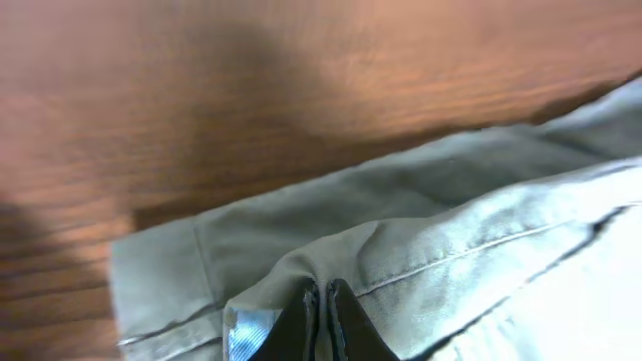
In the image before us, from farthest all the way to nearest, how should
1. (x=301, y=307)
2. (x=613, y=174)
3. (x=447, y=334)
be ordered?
(x=613, y=174), (x=447, y=334), (x=301, y=307)

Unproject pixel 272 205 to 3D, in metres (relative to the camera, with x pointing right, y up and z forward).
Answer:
(-0.027, -0.013, 0.175)

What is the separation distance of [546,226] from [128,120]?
0.757 ft

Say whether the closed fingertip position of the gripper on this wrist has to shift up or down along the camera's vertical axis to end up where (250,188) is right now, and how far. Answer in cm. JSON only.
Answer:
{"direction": "up", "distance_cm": 3.0}

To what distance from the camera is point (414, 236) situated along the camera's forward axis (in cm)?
16.0

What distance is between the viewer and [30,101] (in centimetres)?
16.4

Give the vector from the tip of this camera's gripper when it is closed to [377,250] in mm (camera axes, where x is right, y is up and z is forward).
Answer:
(27, 0, 62)

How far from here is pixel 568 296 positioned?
0.181 metres

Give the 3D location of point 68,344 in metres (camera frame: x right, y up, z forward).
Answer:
(-0.123, -0.079, 0.156)

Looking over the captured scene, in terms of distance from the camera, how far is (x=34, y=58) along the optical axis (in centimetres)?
16.7

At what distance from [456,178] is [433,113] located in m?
0.042

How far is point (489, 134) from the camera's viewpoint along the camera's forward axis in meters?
0.200

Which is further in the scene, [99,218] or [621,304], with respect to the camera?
[621,304]

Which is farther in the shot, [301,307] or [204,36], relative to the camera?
[204,36]

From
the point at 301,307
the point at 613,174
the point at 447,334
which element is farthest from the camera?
the point at 613,174

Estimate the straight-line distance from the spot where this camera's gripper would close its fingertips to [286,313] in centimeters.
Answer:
2.6

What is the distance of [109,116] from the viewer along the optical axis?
17.0 centimetres

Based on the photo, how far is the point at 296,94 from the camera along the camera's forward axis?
0.187 m

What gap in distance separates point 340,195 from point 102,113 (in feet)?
0.436

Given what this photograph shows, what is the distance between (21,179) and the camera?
160 mm

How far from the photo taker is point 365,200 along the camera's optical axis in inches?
7.26

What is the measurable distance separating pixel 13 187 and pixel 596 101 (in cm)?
34.7

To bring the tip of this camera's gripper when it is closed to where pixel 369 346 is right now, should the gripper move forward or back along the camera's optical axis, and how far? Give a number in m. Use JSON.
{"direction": "back", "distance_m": 0.038}

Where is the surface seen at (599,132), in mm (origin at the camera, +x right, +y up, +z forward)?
(179, 31, 209)

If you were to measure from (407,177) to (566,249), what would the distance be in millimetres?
96

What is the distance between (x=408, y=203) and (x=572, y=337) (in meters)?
0.118
